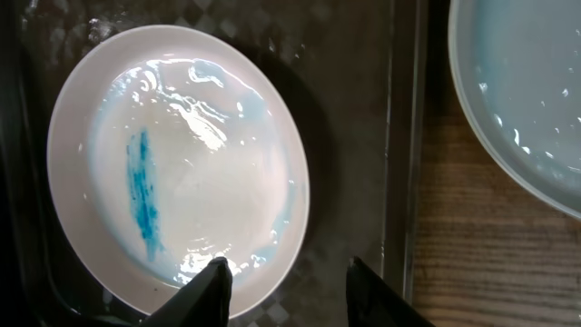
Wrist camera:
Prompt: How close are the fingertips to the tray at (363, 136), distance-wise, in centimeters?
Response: 9.8 centimeters

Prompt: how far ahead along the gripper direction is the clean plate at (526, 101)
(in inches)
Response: 2.6 inches

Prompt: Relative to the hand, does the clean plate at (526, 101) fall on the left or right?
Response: Right

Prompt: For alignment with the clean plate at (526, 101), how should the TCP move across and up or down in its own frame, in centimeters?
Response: Right 11.2 centimeters and up 4.0 centimeters

